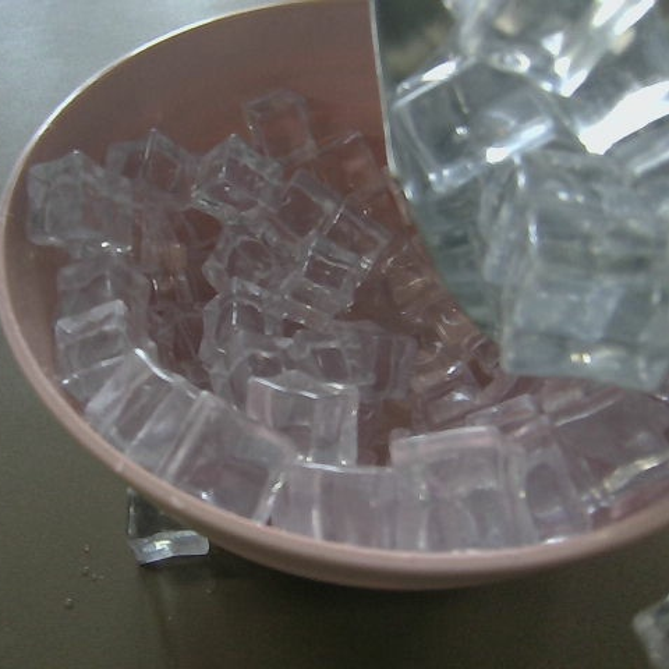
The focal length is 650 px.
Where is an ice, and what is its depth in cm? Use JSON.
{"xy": [229, 460], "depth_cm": 13.7}
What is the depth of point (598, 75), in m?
0.137
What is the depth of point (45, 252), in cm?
17.8
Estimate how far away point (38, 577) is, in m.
0.210
